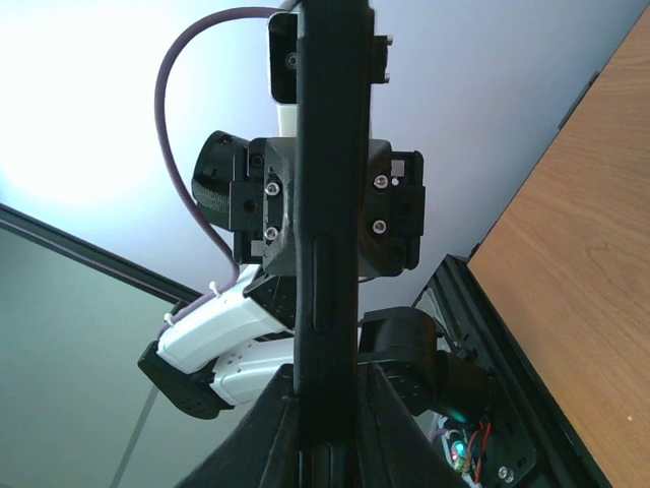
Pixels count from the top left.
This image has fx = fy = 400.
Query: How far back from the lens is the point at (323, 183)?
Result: Its depth is about 6.8 cm.
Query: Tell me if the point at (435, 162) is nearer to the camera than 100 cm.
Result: Yes
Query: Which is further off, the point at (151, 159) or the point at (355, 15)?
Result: The point at (151, 159) is farther.
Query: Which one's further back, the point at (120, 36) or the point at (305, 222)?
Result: The point at (120, 36), by depth.
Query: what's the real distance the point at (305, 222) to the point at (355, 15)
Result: Somewhere around 3.5 cm.
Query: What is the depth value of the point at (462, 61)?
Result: 57.3 cm from the camera.
